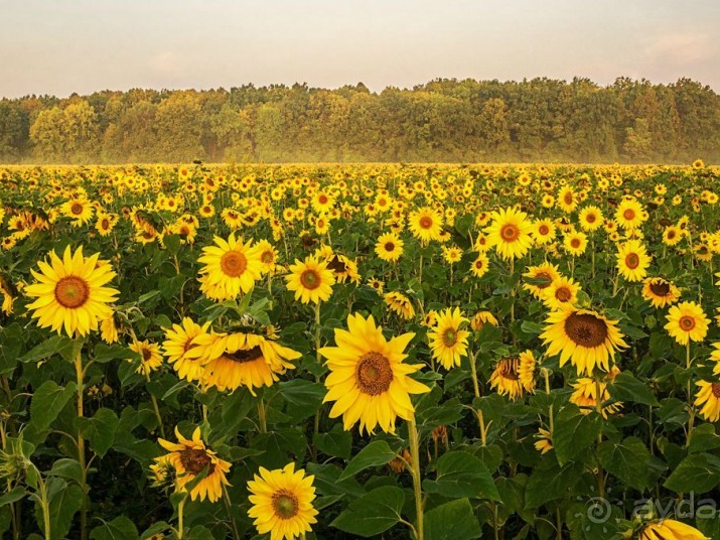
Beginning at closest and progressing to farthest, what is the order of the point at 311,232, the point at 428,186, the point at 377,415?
the point at 377,415
the point at 311,232
the point at 428,186

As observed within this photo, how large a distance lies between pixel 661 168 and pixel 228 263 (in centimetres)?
2221

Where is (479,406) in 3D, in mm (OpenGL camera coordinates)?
(493, -561, -2309)

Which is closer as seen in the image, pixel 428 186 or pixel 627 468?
pixel 627 468

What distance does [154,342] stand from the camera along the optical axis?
3.32m

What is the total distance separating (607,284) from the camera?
6923mm

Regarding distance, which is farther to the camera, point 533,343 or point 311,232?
point 311,232

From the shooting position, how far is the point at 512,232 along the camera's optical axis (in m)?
4.93

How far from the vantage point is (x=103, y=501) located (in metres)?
3.02

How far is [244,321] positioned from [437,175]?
61.4 ft

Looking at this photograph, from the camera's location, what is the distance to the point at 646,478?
203 centimetres

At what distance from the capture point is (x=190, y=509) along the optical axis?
194 cm

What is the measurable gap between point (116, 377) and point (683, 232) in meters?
6.54

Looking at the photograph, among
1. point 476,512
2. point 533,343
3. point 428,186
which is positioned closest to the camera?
point 476,512

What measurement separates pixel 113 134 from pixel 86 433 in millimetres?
67213

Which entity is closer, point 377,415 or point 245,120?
point 377,415

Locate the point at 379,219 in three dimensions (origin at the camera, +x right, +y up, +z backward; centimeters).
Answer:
(36, 96, -1064)

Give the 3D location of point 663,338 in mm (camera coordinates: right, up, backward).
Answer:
(1752, -393, -3240)

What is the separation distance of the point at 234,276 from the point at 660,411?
2137 mm

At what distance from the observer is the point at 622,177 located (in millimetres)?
16472

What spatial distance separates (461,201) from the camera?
12234 millimetres

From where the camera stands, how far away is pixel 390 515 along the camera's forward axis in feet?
4.66

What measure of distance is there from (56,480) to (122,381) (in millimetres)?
559
